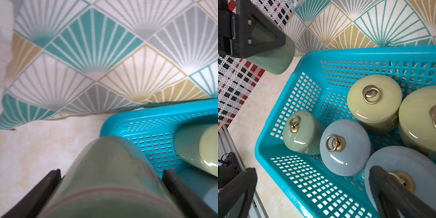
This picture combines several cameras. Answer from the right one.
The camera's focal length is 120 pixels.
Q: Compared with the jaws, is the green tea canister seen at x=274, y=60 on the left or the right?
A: Left.
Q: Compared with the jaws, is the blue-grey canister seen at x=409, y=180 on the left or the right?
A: Right.
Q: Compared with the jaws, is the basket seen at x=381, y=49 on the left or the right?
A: Right.
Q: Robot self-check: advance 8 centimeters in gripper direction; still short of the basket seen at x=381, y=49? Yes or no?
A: Yes.
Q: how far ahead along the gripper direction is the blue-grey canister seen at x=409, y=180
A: 2.0 centimeters.
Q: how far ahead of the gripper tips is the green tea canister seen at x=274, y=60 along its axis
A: 15.2 centimeters.
